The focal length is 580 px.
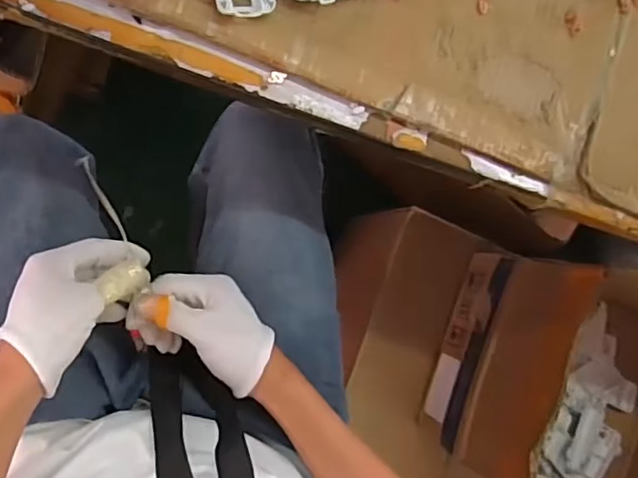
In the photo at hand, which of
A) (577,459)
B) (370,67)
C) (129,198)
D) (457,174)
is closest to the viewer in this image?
(370,67)

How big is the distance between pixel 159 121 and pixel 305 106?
613 mm

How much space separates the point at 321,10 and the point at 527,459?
0.515m

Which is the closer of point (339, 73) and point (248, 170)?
point (339, 73)

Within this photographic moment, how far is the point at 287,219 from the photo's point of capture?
22.08 inches

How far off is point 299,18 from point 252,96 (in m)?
0.065

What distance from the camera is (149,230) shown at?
40.10 inches

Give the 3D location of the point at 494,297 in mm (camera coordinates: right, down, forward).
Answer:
(219, 72, 828)

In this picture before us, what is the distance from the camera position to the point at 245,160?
570 mm

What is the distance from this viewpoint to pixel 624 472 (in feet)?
3.135

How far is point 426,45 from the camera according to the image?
0.444m

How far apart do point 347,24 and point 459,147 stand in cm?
12.5

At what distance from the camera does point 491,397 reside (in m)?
0.767

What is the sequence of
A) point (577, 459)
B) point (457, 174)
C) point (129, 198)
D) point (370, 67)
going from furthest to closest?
point (129, 198)
point (577, 459)
point (457, 174)
point (370, 67)

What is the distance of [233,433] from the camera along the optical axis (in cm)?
43.1

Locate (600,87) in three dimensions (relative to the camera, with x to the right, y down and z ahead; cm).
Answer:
(21.0, -11.9, 48.8)

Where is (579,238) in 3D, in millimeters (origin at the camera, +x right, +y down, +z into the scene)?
(463, -9, 1186)

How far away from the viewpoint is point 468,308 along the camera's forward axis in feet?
2.884

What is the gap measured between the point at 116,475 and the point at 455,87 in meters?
0.376

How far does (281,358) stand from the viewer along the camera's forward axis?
464 mm

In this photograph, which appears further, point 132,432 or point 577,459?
point 577,459

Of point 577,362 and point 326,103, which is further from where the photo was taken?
point 577,362

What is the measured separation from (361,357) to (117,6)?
646 millimetres
